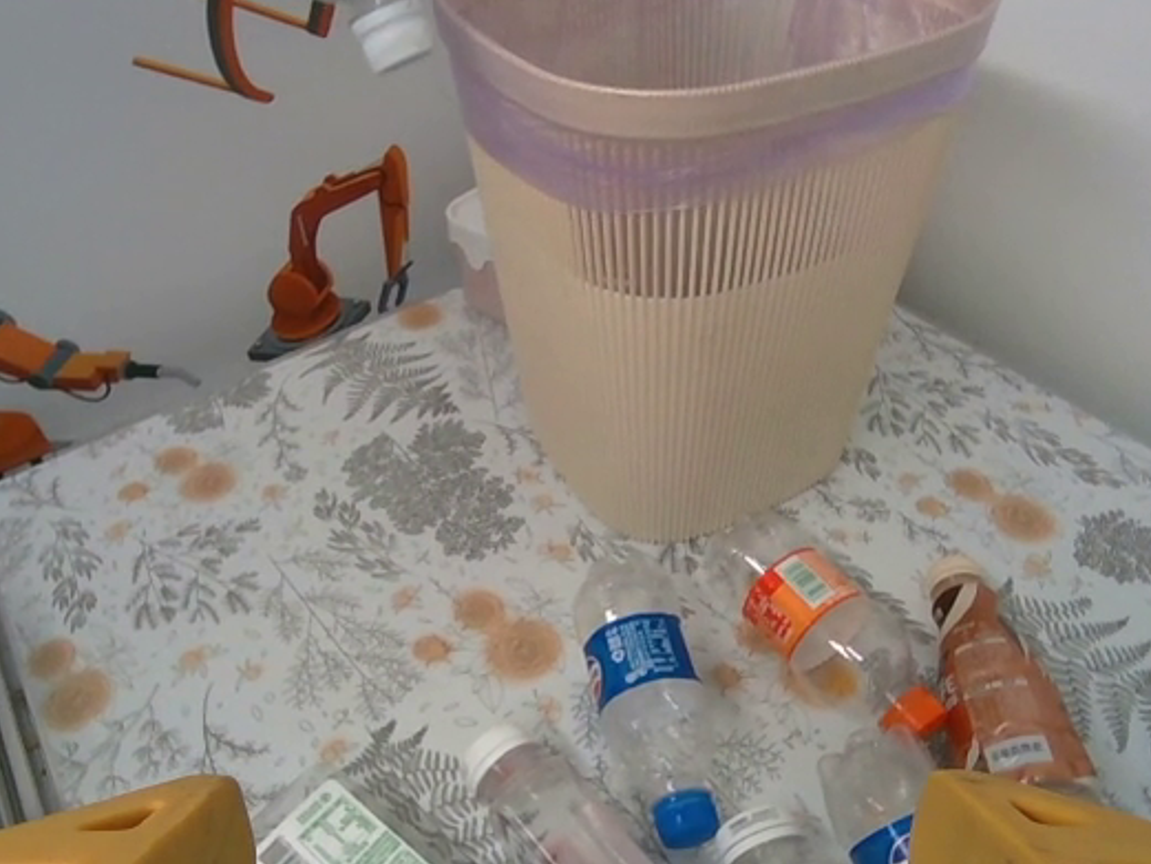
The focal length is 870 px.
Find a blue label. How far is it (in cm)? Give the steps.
Position in the image: (635, 650)
Edge pixels: (588, 670), (683, 641)
Size in pixels = √((683 − 588)² + (670 − 641)²) = 99 px
Actual size ≈ 5.3 cm
Distance from the camera = focal length × actual size / size in pixels = 870 × 5.3 / 99 = 46.6 cm
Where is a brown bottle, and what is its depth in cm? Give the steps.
Position in the image: (1008, 721)
Edge pixels: (948, 710), (1042, 666)
Size in pixels = √((1042 − 948)² + (710 − 666)²) = 104 px
Actual size ≈ 5.1 cm
Distance from the camera = focal length × actual size / size in pixels = 870 × 5.1 / 104 = 42.7 cm
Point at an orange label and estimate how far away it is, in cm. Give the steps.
Position in the image: (803, 584)
Edge pixels: (760, 628), (832, 566)
Size in pixels = √((832 − 760)² + (628 − 566)²) = 95 px
Actual size ≈ 5.2 cm
Distance from the camera = focal length × actual size / size in pixels = 870 × 5.2 / 95 = 47.6 cm
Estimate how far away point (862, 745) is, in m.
0.415
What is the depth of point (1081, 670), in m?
0.495
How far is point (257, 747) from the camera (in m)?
0.487
